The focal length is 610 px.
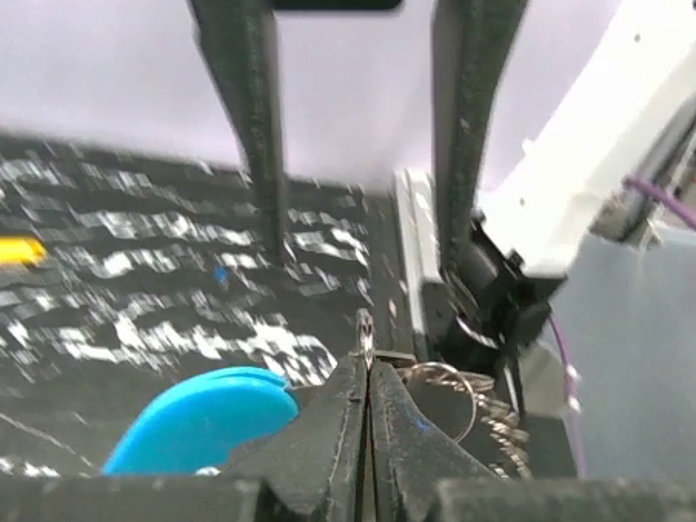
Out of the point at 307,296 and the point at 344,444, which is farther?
the point at 307,296

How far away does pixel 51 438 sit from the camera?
16.36 inches

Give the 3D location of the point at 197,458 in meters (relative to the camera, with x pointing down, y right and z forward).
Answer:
(0.052, -0.040, 0.158)

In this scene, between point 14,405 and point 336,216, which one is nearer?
point 14,405

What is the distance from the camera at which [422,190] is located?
2.434ft

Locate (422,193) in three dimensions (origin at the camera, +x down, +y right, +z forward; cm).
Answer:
(-8.2, 9.1, 73.7)

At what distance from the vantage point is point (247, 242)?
0.61 meters

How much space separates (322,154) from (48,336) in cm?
36.5

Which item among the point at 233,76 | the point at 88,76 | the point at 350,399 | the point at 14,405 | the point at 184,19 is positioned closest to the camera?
the point at 350,399

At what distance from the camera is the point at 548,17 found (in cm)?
62.8

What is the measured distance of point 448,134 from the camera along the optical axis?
14.8 cm

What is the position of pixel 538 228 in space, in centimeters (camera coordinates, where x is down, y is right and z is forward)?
(-2.2, 13.1, 41.2)

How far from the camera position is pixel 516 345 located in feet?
1.54

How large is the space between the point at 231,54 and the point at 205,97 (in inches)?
22.10

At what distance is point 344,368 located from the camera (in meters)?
0.13

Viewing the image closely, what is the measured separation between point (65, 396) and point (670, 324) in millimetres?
607

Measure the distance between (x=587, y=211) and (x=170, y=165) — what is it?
1.484 ft

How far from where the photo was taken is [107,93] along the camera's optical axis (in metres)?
0.66

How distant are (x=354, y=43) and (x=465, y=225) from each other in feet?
1.73

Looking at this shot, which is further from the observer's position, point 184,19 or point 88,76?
point 88,76

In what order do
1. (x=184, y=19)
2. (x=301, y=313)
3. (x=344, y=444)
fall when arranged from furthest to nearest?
(x=184, y=19) > (x=301, y=313) > (x=344, y=444)

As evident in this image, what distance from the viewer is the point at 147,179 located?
648 mm

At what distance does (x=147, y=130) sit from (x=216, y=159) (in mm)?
80
